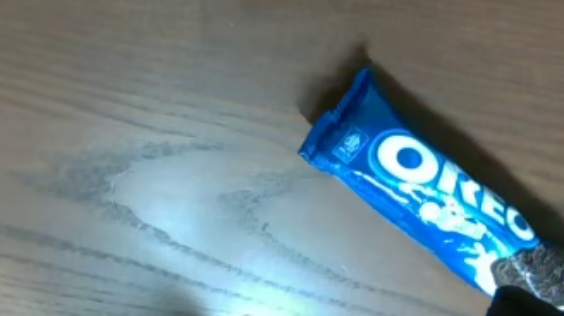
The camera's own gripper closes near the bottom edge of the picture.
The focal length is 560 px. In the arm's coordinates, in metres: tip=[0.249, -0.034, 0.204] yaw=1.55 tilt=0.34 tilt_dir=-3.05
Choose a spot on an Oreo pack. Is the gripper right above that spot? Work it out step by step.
Oreo pack: pixel (363, 148)
Going straight down, the gripper lands at: (235, 134)
Gap right in the picture: about 0.062 m
Gap up in the picture: about -0.001 m
Picture right, in the arm's axes = (cos(yaw), sin(yaw)) = (cos(1.55), sin(1.55)) = (0.021, 1.000)
Picture up, in the arm's axes = (-sin(yaw), cos(yaw)) = (-1.000, 0.021)
Move = gap right * picture right + gap up * picture up = 0.062 * (0.021, 1.000) + (-0.001) * (-1.000, 0.021) = (0.002, 0.062) m
Goal = tip + move = (0.249, -0.034) + (0.002, 0.062) = (0.251, 0.028) m
Distance to move = sqrt(0.002^2 + 0.062^2) = 0.062 m
Lined up (within 0.02 m)? 0.062 >= 0.02, so no
